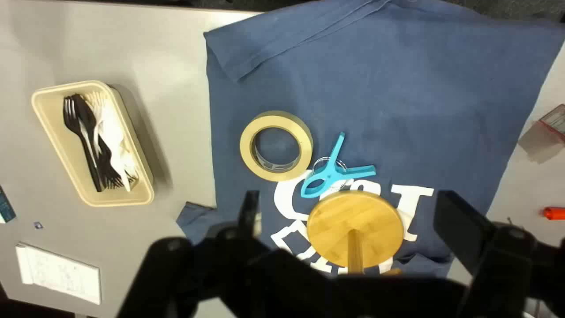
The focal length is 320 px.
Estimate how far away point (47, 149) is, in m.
0.615
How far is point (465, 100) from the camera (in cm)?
43.9
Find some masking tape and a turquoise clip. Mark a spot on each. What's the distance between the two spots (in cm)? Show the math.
Masking tape: pixel (279, 119), depth ≈ 47.8 cm
Turquoise clip: pixel (330, 173), depth ≈ 50.1 cm
Offset across the image ≈ 11.2 cm
Depth offset = 50.1 - 47.8 = 2.3 cm
Straight-line distance = √(offset across the image² + depth offset²) = √(11.2² + 2.3²) = 11.4 cm
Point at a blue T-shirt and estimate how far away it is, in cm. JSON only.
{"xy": [412, 74], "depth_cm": 43.6}
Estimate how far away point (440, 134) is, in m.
0.466
